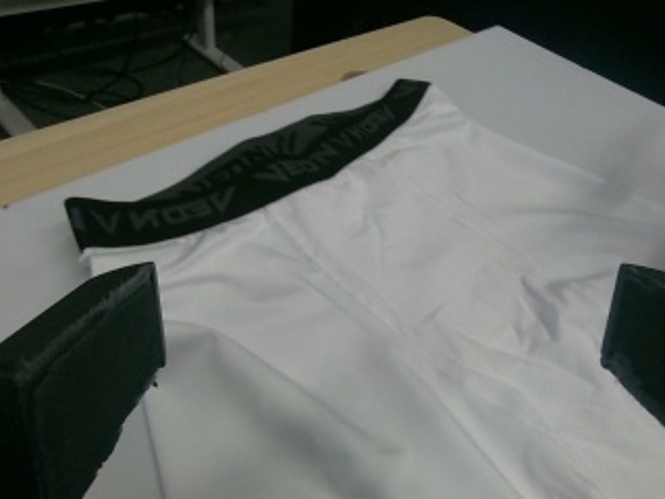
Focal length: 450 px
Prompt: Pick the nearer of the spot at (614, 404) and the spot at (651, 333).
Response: The closer one is the spot at (651, 333).

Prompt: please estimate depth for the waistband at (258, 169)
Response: 0.321 metres, roughly.

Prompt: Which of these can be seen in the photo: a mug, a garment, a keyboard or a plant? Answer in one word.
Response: Garment

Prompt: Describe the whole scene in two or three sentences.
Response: A white garment with a dark, lettered elastic band lies spread out on a pale surface on top of a light wooden table. Two dark gripper fingers reach in from the left and right sides. The background is dim, with some cables and a pale table leg or frame at the upper left.

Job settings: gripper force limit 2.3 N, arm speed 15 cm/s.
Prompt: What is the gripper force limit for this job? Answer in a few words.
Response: 2.3 N

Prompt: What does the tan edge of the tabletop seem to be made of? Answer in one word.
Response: Wood

